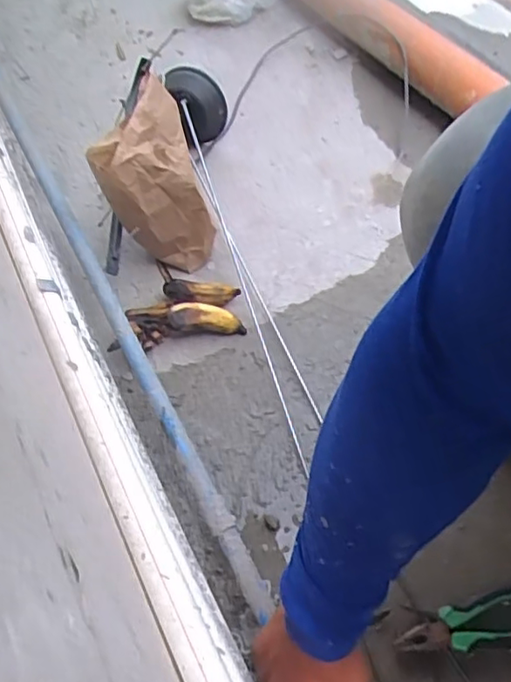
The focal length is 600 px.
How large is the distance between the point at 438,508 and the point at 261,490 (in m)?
0.327

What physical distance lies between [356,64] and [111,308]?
650mm

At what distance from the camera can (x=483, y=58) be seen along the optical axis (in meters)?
1.032

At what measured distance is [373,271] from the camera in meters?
0.816

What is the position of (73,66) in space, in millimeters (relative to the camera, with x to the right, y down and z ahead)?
(-288, -433, 954)

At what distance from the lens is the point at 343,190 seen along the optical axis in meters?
0.892

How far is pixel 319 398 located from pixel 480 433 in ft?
1.315

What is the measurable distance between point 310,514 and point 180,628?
11.3 cm

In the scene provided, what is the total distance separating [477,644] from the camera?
1.864ft

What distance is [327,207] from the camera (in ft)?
2.866

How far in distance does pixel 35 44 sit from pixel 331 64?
488mm

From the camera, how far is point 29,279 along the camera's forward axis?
0.499 m

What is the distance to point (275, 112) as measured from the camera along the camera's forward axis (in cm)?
97.1

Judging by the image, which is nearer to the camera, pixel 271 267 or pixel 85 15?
pixel 271 267

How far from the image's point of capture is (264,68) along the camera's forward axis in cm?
102.6

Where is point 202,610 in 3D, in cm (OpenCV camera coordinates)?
(-3.4, 17.5, 38.6)

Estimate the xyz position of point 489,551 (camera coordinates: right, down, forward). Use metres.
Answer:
(0.240, 0.216, 0.618)

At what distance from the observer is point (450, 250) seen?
0.917 feet

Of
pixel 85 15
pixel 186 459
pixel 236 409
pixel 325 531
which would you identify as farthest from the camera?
pixel 85 15

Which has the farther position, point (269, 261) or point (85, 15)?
point (85, 15)

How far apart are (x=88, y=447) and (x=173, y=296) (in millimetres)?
360

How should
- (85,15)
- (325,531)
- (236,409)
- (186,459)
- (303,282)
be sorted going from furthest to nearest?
(85,15), (303,282), (236,409), (186,459), (325,531)

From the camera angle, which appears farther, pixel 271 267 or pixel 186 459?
pixel 271 267
